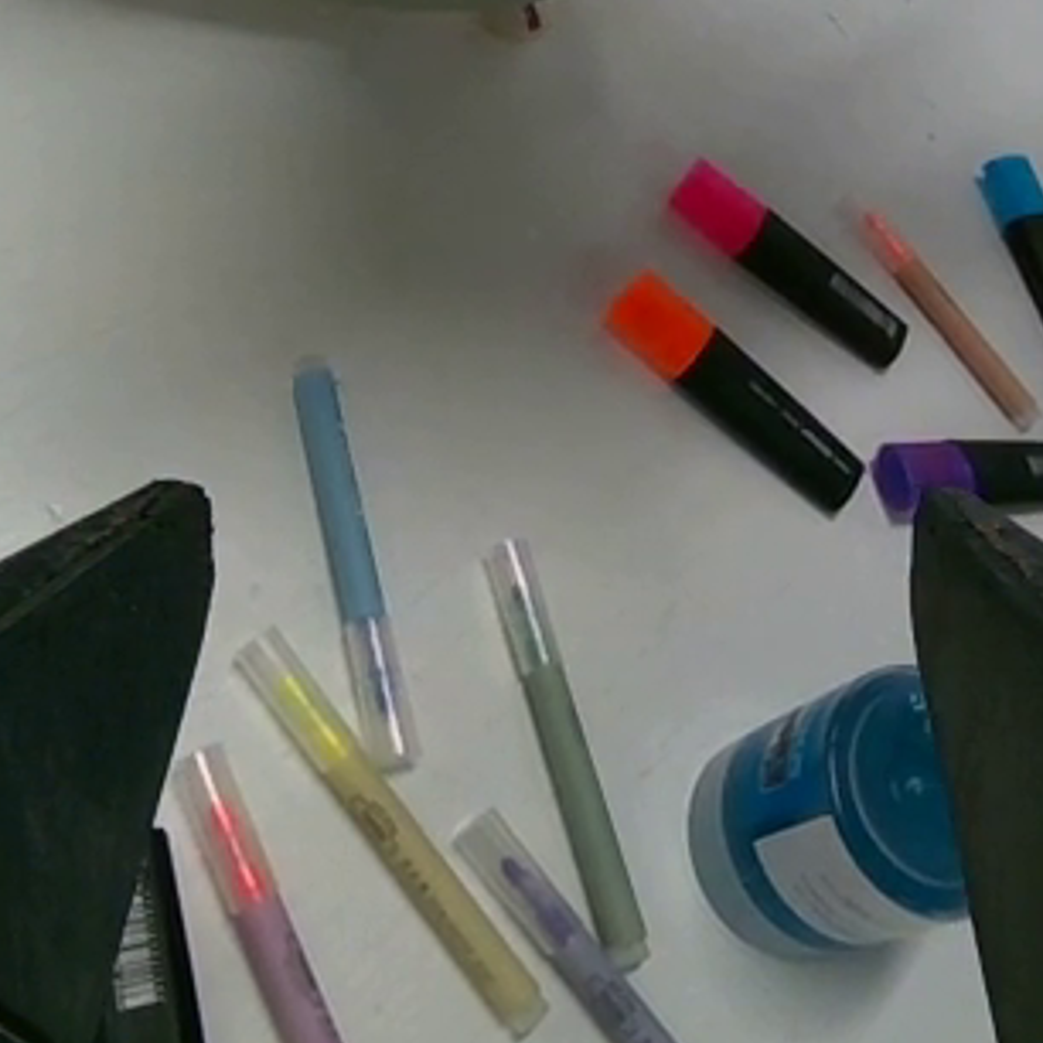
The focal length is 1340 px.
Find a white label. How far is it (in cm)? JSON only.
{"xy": [806, 860], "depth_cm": 33.6}
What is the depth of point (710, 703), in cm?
40.5
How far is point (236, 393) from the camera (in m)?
0.38
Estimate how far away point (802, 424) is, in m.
0.46
